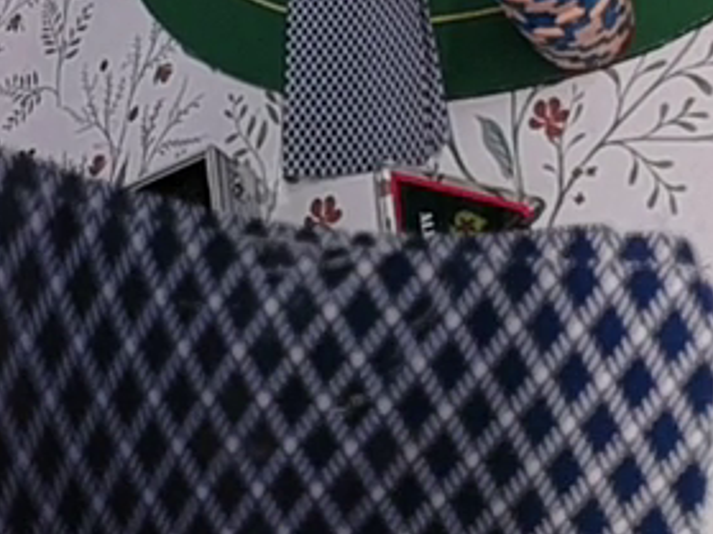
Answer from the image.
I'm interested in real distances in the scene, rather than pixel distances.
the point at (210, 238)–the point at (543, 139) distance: 26.4 cm
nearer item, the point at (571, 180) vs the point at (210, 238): The point at (210, 238)
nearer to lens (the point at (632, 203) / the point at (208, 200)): The point at (632, 203)
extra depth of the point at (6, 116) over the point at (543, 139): 16.4 cm
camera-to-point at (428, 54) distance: 32.2 cm
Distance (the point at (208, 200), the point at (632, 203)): 15.8 cm
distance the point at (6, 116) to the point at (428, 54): 27.1 cm
